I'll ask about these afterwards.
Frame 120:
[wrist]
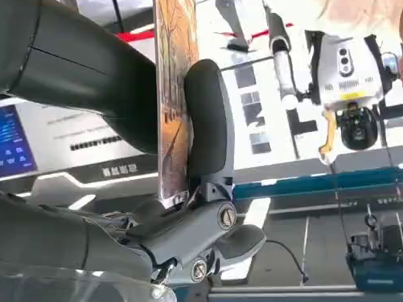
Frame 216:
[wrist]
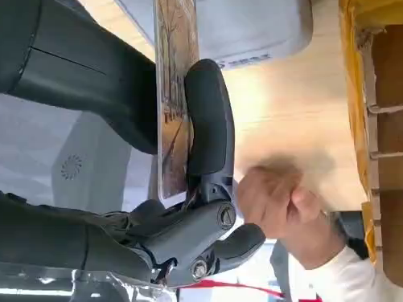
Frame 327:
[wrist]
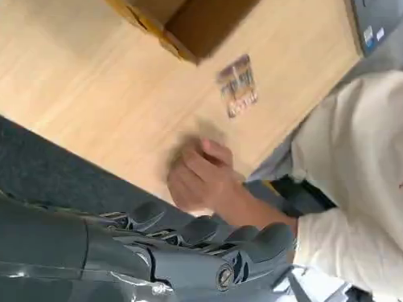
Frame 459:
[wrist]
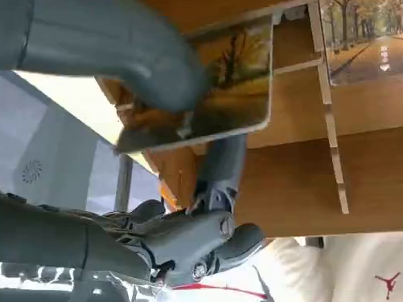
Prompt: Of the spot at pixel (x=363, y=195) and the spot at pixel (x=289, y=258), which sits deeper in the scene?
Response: It's the spot at pixel (x=289, y=258).

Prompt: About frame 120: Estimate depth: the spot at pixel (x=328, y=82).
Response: Its depth is about 1.7 metres.

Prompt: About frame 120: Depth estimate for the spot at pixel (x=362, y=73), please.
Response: Roughly 1.6 metres from the viewpoint.

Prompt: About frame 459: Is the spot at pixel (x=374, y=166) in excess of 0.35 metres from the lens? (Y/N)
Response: N

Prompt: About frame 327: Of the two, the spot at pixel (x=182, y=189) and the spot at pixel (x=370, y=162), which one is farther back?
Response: The spot at pixel (x=370, y=162) sits farther back.

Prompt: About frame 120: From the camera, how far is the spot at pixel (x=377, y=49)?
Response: 1.6 metres or so.

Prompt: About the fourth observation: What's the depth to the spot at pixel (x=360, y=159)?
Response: I'd estimate 0.2 metres.

